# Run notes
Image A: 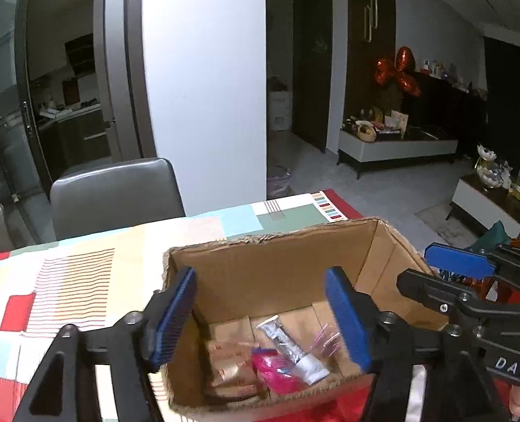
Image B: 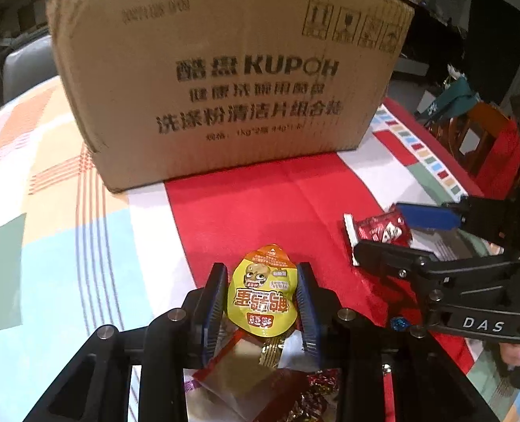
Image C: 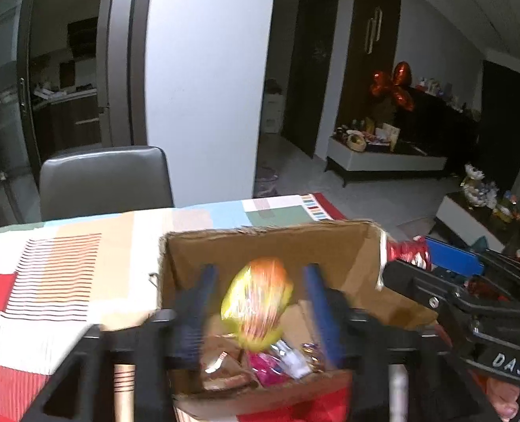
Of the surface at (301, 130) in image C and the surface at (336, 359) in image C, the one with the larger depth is the surface at (301, 130) in image C.
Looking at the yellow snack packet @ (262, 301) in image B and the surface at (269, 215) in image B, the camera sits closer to the yellow snack packet @ (262, 301) in image B.
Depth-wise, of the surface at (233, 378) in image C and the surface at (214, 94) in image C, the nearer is the surface at (233, 378) in image C.
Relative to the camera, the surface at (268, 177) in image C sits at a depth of 69.3 inches.
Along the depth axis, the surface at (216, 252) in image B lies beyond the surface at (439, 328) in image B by 2.9 inches.
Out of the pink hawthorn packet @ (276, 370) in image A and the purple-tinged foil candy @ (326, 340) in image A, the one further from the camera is the purple-tinged foil candy.
